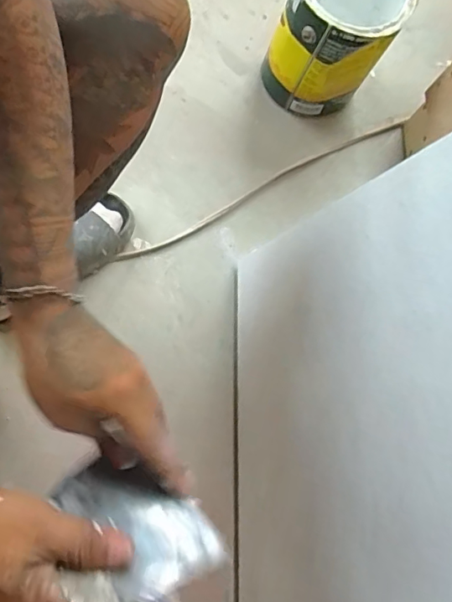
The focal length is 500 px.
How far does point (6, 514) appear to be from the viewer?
29.8 centimetres

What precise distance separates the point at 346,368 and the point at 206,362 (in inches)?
10.38

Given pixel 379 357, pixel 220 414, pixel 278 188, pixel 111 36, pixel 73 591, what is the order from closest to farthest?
pixel 73 591 → pixel 111 36 → pixel 379 357 → pixel 220 414 → pixel 278 188

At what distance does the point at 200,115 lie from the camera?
83.3cm

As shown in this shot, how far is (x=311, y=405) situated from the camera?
0.562 metres

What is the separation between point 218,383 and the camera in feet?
2.412

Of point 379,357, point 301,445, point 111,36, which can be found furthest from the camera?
point 301,445

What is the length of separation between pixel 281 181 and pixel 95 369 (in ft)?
1.897

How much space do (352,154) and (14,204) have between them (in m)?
0.694

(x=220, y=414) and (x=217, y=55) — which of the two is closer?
(x=220, y=414)

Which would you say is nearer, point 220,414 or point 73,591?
point 73,591

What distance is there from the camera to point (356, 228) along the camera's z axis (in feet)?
1.692

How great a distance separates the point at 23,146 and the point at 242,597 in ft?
1.977

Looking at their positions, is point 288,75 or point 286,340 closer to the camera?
point 286,340

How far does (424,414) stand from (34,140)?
34.9 cm

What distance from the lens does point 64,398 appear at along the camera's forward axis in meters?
0.330

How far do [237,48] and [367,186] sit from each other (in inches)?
19.85

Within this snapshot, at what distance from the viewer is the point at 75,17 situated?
34.0 cm

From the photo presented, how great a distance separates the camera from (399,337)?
1.487ft

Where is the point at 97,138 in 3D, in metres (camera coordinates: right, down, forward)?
(-0.103, -0.132, 0.382)

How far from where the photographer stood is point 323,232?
0.562m

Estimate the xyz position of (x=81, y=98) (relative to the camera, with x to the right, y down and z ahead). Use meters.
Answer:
(-0.110, -0.156, 0.358)

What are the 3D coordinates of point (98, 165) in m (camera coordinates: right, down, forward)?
(-0.108, -0.115, 0.403)
